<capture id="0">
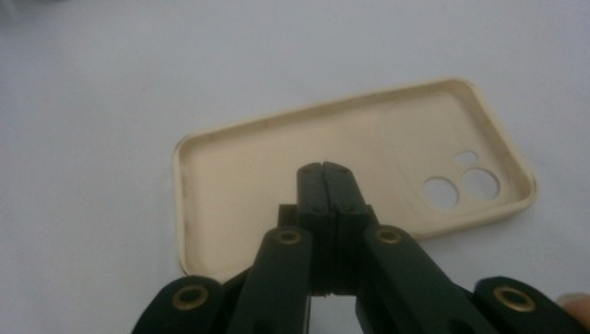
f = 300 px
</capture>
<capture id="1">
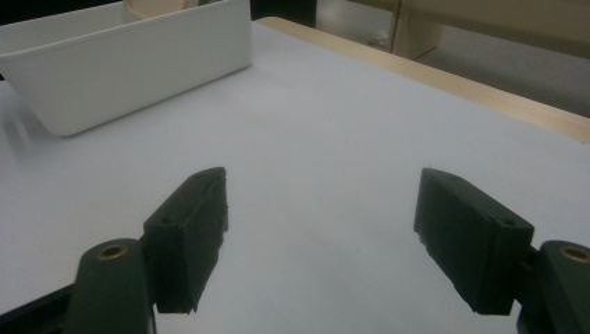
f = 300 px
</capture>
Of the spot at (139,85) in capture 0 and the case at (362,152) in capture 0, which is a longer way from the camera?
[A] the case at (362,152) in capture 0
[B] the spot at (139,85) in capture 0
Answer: B
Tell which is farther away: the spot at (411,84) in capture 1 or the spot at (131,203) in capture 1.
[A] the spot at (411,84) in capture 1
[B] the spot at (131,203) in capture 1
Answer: A
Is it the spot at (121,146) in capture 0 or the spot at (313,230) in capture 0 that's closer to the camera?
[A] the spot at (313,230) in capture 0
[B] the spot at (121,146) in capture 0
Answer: A
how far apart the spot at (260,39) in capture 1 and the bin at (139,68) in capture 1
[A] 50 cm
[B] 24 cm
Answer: B
